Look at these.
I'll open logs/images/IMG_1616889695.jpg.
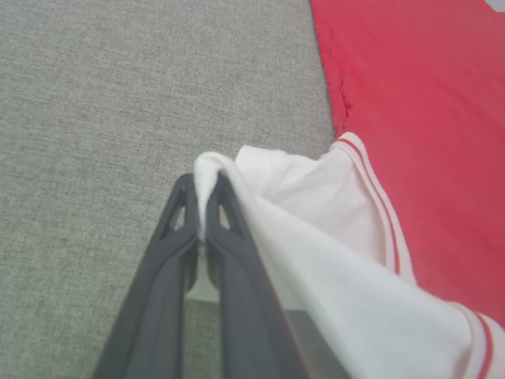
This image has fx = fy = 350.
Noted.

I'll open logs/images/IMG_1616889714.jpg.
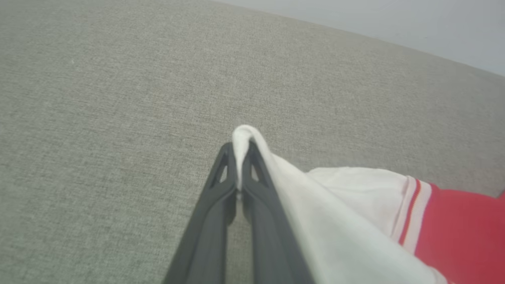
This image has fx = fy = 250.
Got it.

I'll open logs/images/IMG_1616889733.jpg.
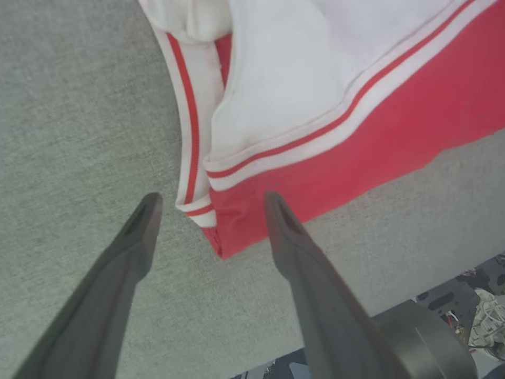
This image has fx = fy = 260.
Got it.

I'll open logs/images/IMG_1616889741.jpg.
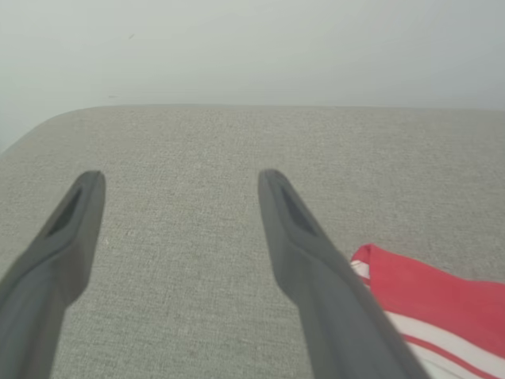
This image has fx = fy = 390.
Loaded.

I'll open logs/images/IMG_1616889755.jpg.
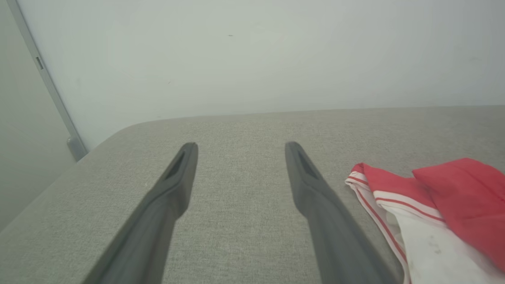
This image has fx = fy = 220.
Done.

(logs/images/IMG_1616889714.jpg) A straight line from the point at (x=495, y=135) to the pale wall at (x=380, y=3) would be 40cm long.
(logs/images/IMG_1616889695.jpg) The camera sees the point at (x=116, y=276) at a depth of 13cm.
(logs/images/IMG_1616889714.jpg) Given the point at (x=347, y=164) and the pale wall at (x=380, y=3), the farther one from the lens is the pale wall at (x=380, y=3).
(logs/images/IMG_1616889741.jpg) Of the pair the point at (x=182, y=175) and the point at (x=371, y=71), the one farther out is the point at (x=371, y=71).
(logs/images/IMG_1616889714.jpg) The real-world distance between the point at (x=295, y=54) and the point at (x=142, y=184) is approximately 23cm.
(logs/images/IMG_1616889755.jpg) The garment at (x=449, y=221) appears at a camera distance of 20cm.
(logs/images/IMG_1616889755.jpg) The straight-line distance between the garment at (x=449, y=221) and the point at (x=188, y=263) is 25cm.
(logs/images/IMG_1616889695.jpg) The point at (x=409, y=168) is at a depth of 20cm.
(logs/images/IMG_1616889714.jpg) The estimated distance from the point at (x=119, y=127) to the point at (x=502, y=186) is 33cm.
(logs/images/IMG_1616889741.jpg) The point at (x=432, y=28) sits 56cm from the camera.
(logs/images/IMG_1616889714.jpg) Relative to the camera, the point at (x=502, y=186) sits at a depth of 22cm.
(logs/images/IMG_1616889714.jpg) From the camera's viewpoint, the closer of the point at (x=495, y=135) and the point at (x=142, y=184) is the point at (x=142, y=184).
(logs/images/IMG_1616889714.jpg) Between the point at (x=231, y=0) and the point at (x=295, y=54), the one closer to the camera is the point at (x=295, y=54).
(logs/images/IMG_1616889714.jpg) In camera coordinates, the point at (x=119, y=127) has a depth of 18cm.
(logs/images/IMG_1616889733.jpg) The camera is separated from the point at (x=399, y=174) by 16cm.
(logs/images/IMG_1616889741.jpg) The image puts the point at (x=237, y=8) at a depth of 57cm.
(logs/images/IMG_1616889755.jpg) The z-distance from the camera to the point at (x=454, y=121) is 39cm.
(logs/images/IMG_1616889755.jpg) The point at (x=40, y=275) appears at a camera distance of 22cm.
